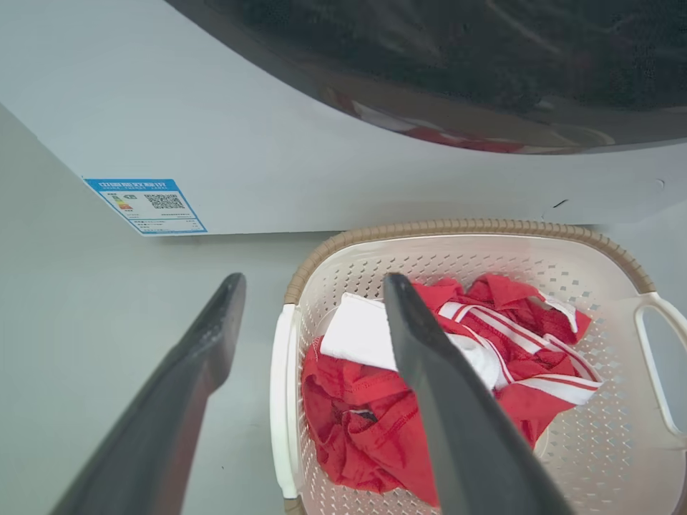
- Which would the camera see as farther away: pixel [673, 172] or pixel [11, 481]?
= pixel [673, 172]
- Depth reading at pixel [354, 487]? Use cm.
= 28
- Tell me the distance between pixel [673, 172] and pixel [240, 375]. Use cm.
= 46
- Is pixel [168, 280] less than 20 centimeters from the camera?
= Nope.
